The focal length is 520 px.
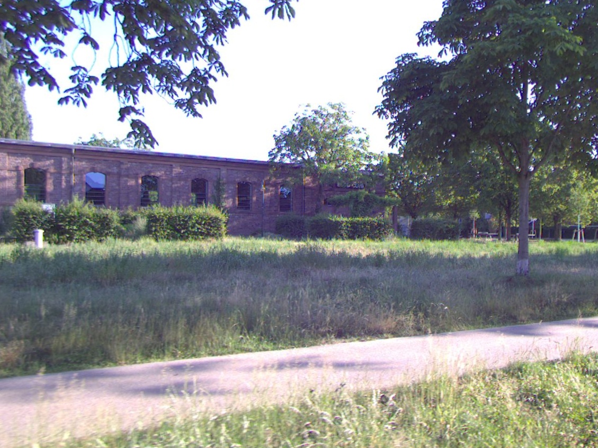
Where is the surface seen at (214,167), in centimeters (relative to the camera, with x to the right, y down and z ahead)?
(-753, -483, 4720)

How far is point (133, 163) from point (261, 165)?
1140 centimetres

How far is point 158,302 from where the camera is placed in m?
6.46

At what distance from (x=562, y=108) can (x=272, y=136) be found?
37.5 meters

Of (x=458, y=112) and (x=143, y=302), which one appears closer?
(x=143, y=302)

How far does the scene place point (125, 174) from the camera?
43.8 meters

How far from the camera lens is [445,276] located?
1002 cm

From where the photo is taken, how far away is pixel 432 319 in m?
6.99

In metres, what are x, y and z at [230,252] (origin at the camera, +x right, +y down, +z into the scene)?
(-1.85, 0.74, 14.23)

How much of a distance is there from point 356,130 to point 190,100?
42.4 metres

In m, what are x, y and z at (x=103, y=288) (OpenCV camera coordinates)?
(-2.63, 0.84, 7.19)

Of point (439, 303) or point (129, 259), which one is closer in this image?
point (439, 303)

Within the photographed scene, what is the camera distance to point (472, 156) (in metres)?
45.3

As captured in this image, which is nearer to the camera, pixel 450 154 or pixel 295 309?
pixel 295 309

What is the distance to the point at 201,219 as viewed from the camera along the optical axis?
31.8m

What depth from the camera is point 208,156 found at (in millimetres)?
46843

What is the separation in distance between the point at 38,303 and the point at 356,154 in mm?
41835

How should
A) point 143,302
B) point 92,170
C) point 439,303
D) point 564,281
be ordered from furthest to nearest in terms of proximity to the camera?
1. point 92,170
2. point 564,281
3. point 439,303
4. point 143,302

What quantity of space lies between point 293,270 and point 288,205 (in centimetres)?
3446

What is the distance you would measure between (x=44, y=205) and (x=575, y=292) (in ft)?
87.3

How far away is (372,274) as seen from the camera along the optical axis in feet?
28.5

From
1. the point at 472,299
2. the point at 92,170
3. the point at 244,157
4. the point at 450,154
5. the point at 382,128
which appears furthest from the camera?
the point at 92,170

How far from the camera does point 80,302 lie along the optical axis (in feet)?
20.5
